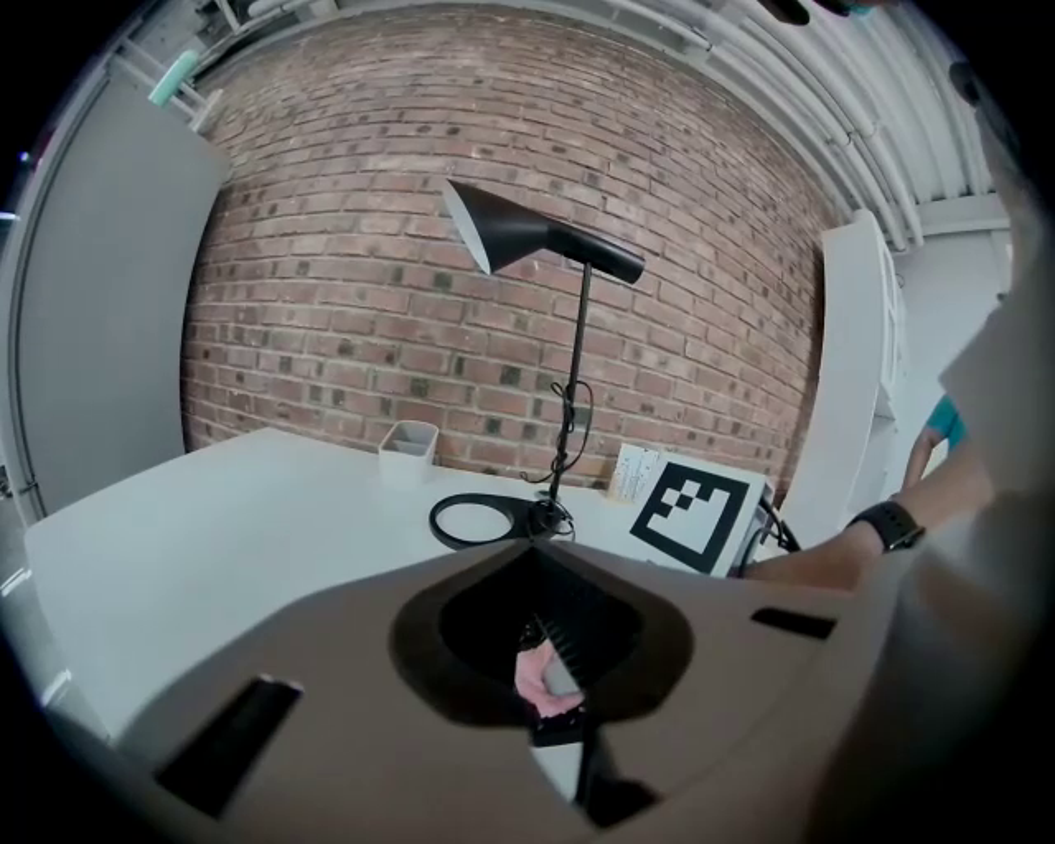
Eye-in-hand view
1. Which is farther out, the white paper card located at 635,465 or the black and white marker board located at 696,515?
The white paper card lies farther out.
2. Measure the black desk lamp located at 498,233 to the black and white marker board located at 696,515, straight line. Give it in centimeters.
Close to 34.1 centimetres.
